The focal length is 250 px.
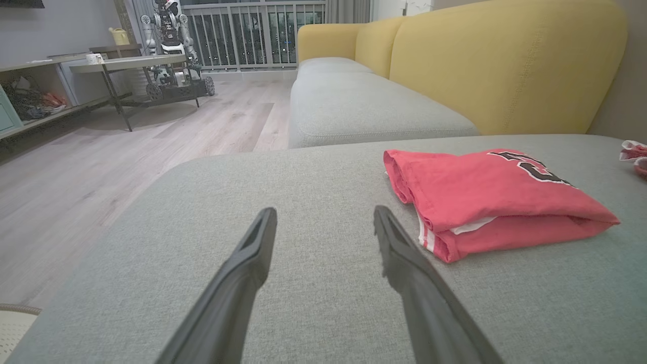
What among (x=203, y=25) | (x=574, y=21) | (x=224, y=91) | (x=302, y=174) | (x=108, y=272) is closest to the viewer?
(x=108, y=272)

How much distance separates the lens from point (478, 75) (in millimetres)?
757

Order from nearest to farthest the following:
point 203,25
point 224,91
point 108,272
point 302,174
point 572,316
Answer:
1. point 572,316
2. point 108,272
3. point 302,174
4. point 224,91
5. point 203,25

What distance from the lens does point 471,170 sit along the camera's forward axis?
0.958 feet

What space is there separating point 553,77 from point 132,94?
3572 millimetres

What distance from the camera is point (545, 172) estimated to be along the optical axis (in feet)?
0.935

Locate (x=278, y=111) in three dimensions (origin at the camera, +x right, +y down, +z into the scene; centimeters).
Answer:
(-37.2, -52.9, 210.0)

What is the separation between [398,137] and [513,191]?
45.3 centimetres

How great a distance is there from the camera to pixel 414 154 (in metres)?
0.342

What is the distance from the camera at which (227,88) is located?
10.065ft

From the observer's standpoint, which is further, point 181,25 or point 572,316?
point 181,25

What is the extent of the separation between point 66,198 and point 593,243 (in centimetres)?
167.4

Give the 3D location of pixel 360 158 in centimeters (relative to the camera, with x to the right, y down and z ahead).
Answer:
(6.6, -2.5, 42.5)

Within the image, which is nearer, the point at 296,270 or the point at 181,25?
the point at 296,270

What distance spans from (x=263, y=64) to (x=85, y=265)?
151.72 inches

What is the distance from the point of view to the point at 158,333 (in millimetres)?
191

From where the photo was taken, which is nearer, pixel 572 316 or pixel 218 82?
pixel 572 316

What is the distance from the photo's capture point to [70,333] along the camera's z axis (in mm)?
193

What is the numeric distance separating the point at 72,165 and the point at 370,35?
7.106 feet

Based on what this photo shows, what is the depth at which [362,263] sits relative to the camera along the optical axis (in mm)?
237

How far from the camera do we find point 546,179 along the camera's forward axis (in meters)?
0.274

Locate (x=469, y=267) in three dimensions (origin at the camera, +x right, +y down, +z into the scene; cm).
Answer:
(14.1, 9.0, 22.9)

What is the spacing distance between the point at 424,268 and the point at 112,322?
26.7 cm
